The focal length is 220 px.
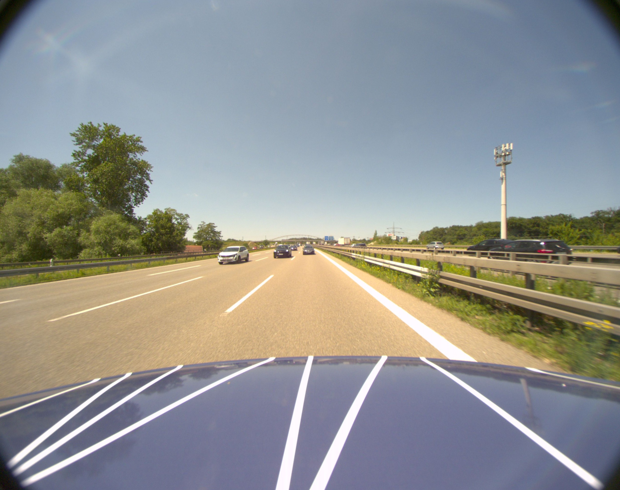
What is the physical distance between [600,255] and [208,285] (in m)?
16.9

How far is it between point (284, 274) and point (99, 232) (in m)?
40.4

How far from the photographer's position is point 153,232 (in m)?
55.8

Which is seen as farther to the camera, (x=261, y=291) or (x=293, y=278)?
(x=293, y=278)

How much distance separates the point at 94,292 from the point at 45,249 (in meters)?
41.8

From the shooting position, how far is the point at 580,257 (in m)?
9.79

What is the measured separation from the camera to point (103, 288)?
9.64 metres

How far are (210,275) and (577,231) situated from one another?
4214 cm

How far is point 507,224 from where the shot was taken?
7280cm

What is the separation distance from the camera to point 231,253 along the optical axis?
64.6 feet

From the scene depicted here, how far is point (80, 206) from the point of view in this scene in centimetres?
3651

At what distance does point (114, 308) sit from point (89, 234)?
41003 millimetres

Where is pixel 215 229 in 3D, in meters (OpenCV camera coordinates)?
(-34.07, -6.50, 77.64)

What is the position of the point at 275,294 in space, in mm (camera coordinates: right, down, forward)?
(-1231, 1616, 7553)

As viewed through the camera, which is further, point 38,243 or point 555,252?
point 38,243

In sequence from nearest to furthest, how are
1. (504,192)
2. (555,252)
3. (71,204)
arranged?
(555,252), (71,204), (504,192)

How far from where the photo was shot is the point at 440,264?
6015 millimetres

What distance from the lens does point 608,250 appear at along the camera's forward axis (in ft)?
30.0

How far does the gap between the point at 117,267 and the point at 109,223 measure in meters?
27.2

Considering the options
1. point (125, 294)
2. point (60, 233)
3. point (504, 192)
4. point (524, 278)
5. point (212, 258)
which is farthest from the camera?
point (504, 192)

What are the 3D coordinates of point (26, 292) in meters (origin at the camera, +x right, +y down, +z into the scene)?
(-12.10, 1.92, 9.25)

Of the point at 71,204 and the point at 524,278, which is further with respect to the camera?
the point at 71,204

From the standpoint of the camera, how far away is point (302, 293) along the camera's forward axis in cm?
742
